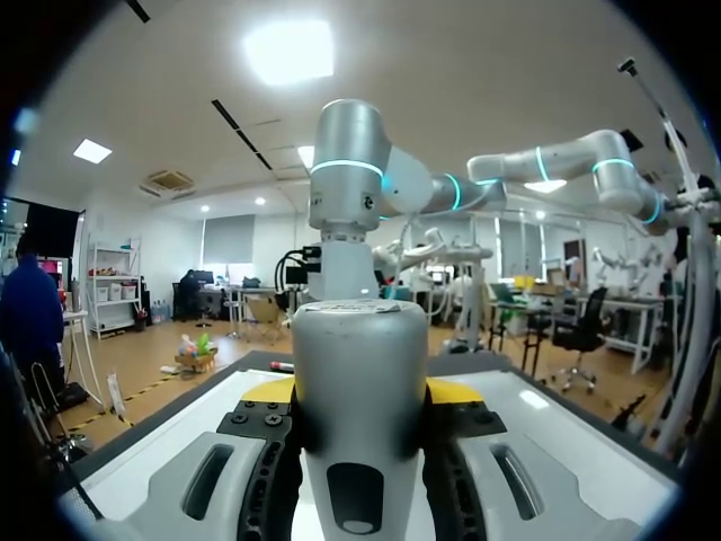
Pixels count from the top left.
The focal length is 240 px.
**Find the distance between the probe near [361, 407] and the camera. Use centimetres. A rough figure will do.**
7 centimeters

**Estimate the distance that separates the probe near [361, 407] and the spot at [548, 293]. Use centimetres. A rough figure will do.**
427 centimeters

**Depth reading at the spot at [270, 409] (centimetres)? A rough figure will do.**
8 centimeters

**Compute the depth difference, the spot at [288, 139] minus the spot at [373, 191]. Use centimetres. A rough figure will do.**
213 centimeters

